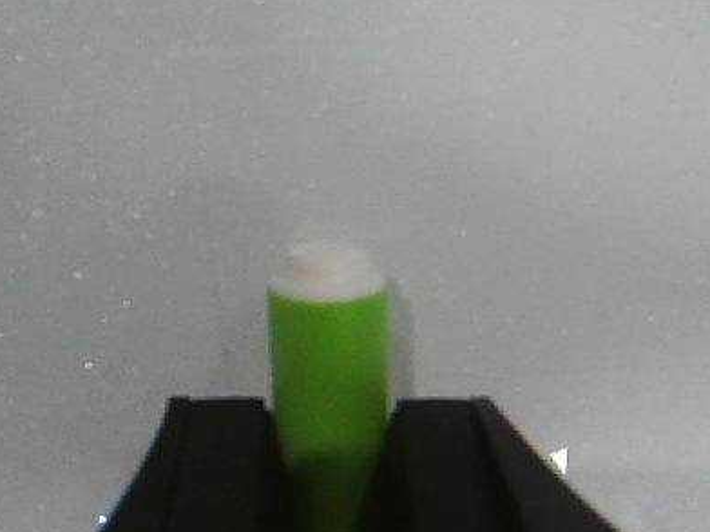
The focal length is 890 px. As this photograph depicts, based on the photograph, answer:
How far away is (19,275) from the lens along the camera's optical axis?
11.1 cm

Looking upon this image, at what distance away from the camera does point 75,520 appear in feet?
0.387

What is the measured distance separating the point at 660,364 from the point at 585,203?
0.078 feet

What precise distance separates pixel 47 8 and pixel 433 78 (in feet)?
0.155

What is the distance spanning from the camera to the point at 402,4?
0.352 feet

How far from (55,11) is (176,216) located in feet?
0.093

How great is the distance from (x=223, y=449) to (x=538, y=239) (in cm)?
4.7

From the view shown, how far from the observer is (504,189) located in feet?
0.370

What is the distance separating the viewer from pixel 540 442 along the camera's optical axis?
120mm

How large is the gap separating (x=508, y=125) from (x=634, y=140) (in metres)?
0.016

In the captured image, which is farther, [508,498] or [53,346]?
[53,346]

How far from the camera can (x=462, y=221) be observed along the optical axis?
11.3 cm

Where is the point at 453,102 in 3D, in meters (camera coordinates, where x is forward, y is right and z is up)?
(0.110, 0.012, 0.020)

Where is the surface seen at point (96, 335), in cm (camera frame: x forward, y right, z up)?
(11.3, -3.3, -0.9)

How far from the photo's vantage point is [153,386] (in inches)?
4.52

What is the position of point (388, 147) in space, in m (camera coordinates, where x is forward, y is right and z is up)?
(0.111, 0.004, 0.015)

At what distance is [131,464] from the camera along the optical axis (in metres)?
0.117

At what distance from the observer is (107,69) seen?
106 mm

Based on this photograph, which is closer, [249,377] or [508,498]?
[508,498]

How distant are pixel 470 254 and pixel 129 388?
0.047 metres
